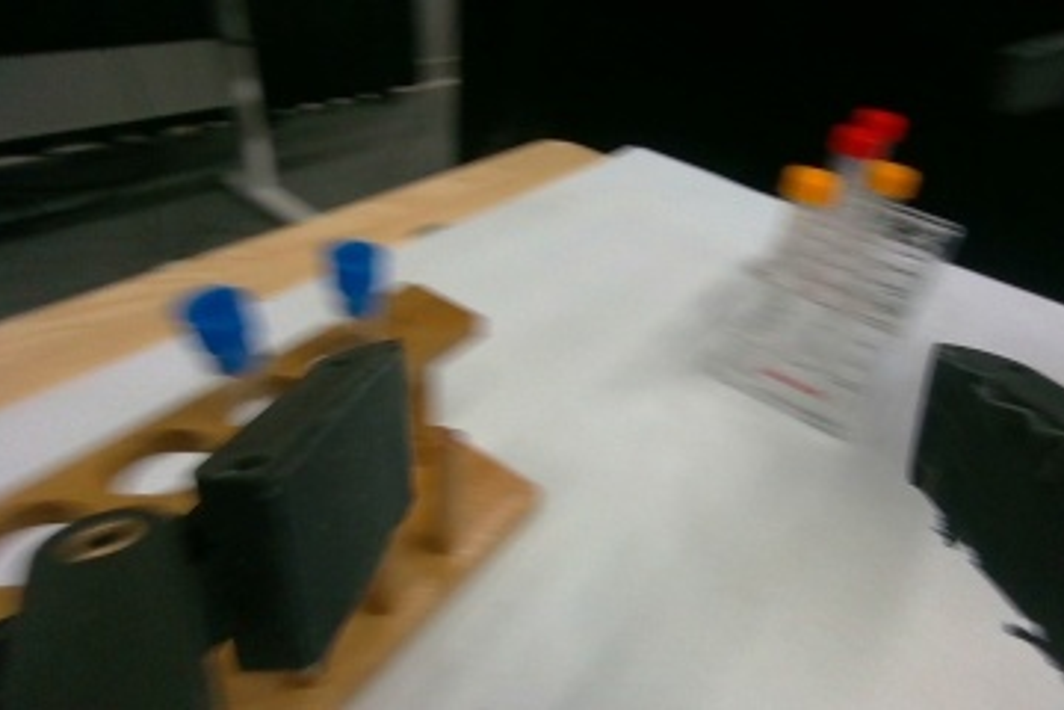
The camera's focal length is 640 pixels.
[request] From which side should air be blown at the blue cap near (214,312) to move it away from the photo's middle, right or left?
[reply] right
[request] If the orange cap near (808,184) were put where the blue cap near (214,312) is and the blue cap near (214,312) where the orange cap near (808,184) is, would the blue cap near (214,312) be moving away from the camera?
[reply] yes
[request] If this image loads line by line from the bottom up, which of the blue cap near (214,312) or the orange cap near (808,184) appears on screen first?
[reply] the blue cap
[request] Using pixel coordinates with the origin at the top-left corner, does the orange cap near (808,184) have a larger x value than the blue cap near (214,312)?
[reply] yes
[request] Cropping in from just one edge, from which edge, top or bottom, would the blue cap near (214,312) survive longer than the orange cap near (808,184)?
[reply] top
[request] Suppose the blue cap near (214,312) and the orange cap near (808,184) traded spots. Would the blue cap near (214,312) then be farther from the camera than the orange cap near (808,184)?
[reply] yes
